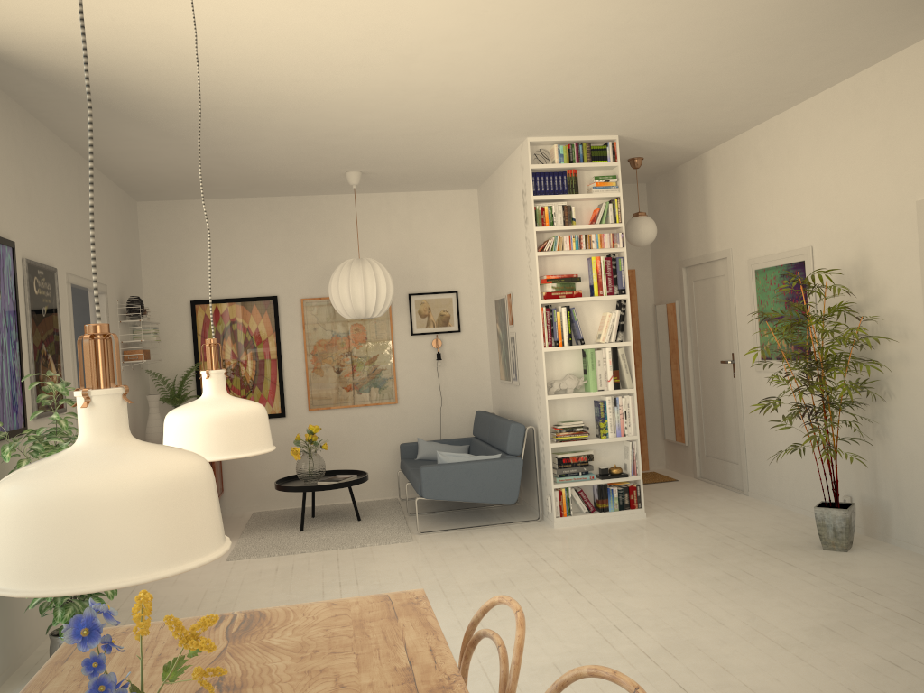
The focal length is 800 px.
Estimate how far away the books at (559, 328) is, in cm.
605.3
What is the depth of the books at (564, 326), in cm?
606.4
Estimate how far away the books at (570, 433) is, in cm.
604.3
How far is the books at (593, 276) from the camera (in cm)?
613.5
